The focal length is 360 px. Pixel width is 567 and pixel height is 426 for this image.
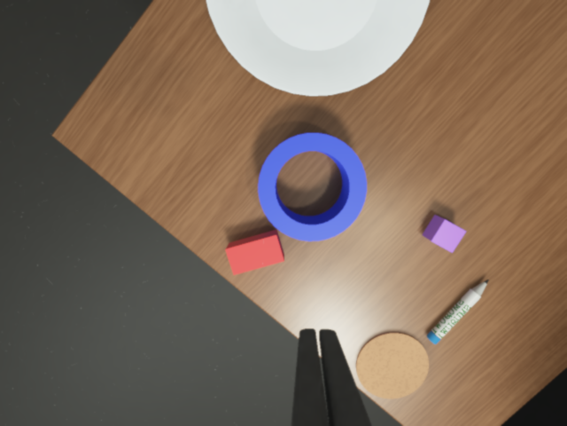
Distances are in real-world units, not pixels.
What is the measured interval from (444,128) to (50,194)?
1136mm

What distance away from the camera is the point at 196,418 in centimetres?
124.2

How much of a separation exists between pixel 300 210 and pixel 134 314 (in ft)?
3.165

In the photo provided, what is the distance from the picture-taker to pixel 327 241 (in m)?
0.429

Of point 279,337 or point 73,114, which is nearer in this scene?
point 73,114

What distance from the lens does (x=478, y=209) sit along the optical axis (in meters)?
0.421

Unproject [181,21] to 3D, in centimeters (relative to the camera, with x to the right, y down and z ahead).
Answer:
(-10.9, -20.4, 38.6)

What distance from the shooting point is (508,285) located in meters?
0.437

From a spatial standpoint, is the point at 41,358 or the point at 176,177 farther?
the point at 41,358

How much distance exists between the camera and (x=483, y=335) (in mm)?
449

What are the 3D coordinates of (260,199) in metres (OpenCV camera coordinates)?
(-0.023, -0.014, 0.372)

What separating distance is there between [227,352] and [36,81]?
3.294ft

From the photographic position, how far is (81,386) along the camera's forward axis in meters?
1.222

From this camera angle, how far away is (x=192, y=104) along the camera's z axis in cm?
40.1

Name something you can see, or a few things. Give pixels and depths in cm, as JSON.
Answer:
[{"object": "coaster", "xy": [392, 365], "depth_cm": 45.3}, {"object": "block", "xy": [255, 252], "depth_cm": 40.3}, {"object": "marker", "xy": [456, 312], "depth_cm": 43.0}]

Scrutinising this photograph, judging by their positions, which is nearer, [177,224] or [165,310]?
[177,224]

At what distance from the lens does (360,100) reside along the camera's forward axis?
40.0 cm

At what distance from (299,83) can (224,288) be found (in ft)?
2.915
